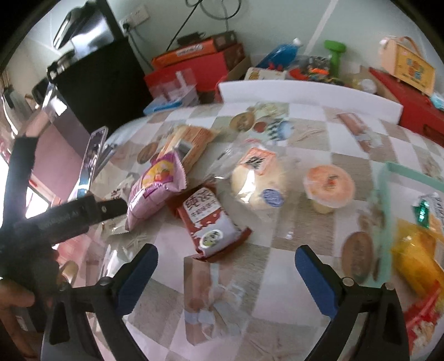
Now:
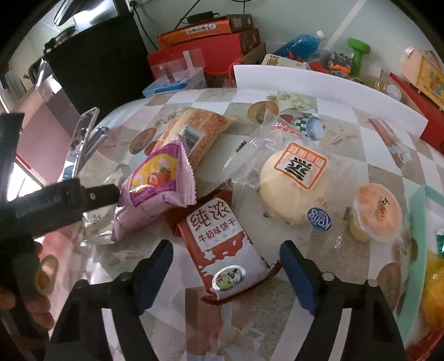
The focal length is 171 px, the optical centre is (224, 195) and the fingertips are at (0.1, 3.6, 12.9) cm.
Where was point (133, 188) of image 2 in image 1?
[143, 185]
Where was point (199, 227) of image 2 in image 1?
[191, 208]
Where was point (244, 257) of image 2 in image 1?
[221, 224]
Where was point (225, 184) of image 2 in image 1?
[209, 178]
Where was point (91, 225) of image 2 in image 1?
[110, 220]
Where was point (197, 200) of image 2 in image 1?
[190, 189]
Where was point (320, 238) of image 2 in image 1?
[284, 214]
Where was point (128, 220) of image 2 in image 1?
[140, 210]
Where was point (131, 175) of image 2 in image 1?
[140, 178]
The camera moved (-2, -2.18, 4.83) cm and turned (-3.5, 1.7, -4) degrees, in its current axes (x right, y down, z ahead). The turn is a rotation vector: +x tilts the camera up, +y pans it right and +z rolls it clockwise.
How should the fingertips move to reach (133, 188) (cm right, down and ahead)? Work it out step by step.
Same point in image 1: (143, 185)
Lens distortion: noticeable, but triangulation still works here
Corrected for the turn = (143, 185) rotated by (3.5, -1.7, 4) degrees = (137, 168)
Disparity in y = 168 - 188 = -20 px
Pixels from centre = 168 - 195 = -27 px
Depth = (focal length * move down - pixels from centre * move ahead) / disparity = (171 * (-2.18) - (-27) * 4.83) / (-20) = (-372.78 - (-130.41)) / (-20) = -242.37 / (-20) = 12.1 cm
Right of the camera ≈ -7.2 cm
Down from the camera ≈ -0.6 cm
Offset = (right, down, depth) - fingertips = (-7.2, -0.6, 12.1) - (0.1, 3.6, 12.9) = (-7.3, -4.2, -0.8) cm
Between the fingers? no
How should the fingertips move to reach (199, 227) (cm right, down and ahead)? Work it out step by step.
Same point in image 1: (191, 208)
Lens distortion: small
Corrected for the turn = (191, 208) rotated by (3.5, -1.7, 4) degrees = (185, 195)
Disparity in y = 195 - 227 = -32 px
Pixels from centre = 195 - 195 = 0 px
Depth = (focal length * move down - pixels from centre * move ahead) / disparity = (171 * (-2.18) - 0 * 4.83) / (-32) = (-372.78 - 0) / (-32) = -372.78 / (-32) = 11.6 cm
Right of the camera = (x - centre x) * depth / focal length = (199 - 224) * 11.6 / 171 = -1.7 cm
Down from the camera = (y - centre y) * depth / focal length = (227 - 195) * 11.6 / 171 = 2.2 cm
Offset = (right, down, depth) - fingertips = (-1.7, 2.2, 11.6) - (0.1, 3.6, 12.9) = (-1.8, -1.4, -1.3) cm
Between the fingers? maybe
